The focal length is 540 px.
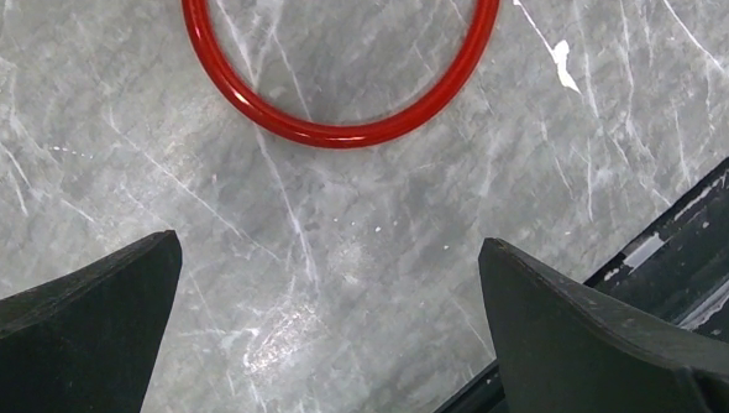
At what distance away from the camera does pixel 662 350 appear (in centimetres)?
7.7

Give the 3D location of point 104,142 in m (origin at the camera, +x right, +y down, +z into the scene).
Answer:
(-0.141, -0.034, 0.282)

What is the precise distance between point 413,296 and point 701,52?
0.793 feet

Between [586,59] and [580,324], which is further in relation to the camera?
[586,59]

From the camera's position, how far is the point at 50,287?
3.89 inches

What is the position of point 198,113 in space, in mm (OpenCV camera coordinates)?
(-92, -51, 289)

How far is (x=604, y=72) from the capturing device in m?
0.33

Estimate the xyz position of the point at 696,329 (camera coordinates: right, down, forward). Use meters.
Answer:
(0.224, 0.083, 0.368)

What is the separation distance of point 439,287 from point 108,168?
0.670 ft

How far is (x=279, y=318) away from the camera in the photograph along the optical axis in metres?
0.32

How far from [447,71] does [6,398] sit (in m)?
0.27

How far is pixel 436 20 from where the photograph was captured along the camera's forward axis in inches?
12.04

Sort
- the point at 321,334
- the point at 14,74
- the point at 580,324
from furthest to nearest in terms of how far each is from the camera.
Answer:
the point at 321,334 > the point at 14,74 > the point at 580,324

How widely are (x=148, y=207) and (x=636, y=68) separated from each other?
30.6cm

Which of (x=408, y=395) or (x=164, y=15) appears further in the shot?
(x=408, y=395)

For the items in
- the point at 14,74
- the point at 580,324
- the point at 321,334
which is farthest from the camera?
the point at 321,334

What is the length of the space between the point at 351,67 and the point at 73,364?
237 mm

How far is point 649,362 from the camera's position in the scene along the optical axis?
70mm

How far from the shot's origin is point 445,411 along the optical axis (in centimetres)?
35.2

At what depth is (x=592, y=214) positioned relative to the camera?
1.134 ft

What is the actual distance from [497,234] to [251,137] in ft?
0.53

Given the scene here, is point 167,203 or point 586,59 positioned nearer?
point 167,203

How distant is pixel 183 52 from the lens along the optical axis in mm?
282
